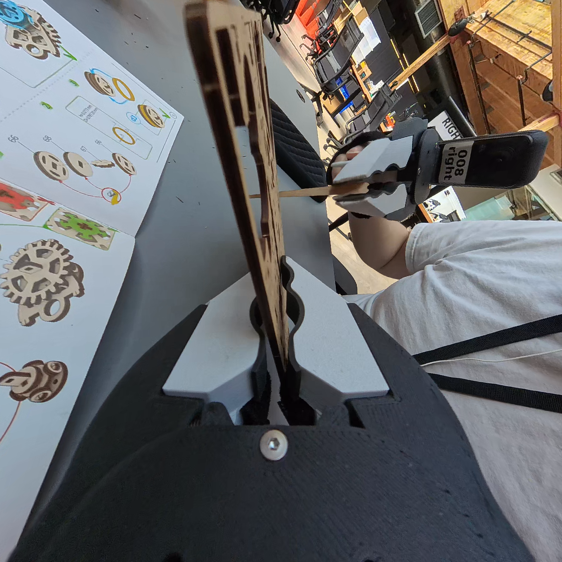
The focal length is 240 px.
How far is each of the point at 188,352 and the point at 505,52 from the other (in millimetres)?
7212

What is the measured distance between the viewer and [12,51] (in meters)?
0.137

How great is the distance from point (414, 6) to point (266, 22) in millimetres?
3959

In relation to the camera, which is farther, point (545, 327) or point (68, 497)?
point (545, 327)

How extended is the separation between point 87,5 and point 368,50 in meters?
5.972

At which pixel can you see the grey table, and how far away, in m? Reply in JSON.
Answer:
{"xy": [188, 243], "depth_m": 0.178}

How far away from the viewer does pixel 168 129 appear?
0.207 m

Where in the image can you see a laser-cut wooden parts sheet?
[240,127]

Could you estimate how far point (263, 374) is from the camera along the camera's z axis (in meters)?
0.079

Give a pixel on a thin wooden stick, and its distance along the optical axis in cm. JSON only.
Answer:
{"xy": [298, 192], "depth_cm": 19.3}

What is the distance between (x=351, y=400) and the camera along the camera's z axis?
0.062 meters

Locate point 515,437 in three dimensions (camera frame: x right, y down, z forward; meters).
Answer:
(0.203, 0.135, 0.205)

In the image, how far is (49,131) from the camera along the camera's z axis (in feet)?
0.435

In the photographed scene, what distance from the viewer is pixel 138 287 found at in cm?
14.0

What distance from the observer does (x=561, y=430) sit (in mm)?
192

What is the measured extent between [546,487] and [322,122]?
14.926 ft

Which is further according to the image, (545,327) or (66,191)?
(545,327)

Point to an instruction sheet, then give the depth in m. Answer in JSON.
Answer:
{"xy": [76, 146], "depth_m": 0.140}

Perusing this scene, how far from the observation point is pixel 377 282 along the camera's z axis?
2.787 metres

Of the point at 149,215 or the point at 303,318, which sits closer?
the point at 303,318

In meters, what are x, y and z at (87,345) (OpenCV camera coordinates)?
(-0.083, 0.028, 0.101)
